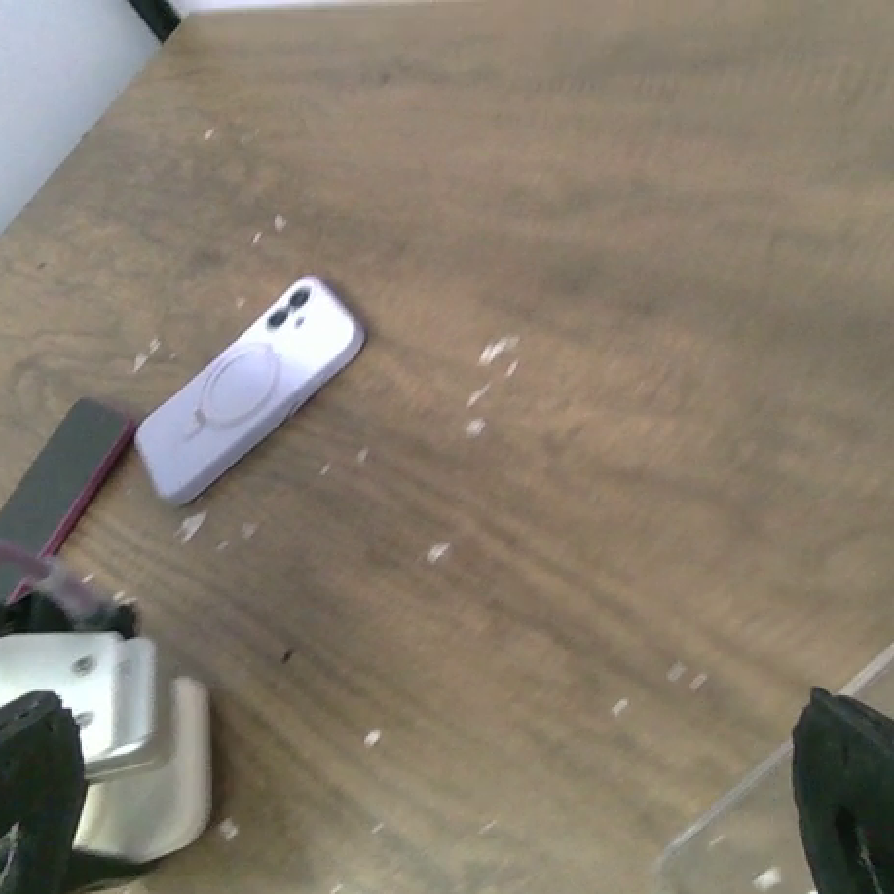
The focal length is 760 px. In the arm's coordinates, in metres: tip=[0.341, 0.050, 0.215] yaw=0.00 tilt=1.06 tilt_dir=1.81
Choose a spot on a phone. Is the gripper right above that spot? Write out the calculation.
Phone: pixel (306, 335)
Where the gripper would land: (674, 872)
Gap right in the image ≈ -0.163 m
Gap up in the image ≈ 0.284 m
Image right, in the arm's axes = (cos(yaw), sin(yaw)) = (cos(0.00), sin(0.00)) = (1.000, 0.000)
Image up, in the arm's axes = (-sin(yaw), cos(yaw)) = (0.000, 1.000)
Move = gap right · image right + gap up · image up = -0.163 · (1.000, 0.000) + 0.284 · (0.000, 1.000) = (-0.163, 0.284) m
Goal = tip + move = (0.341, 0.050) + (-0.163, 0.284) = (0.178, 0.334) m
Distance to move = √((-0.163)² + 0.284²) = 0.327 m
Lined up (within 0.02 m)? 0.327 ≥ 0.02, so no
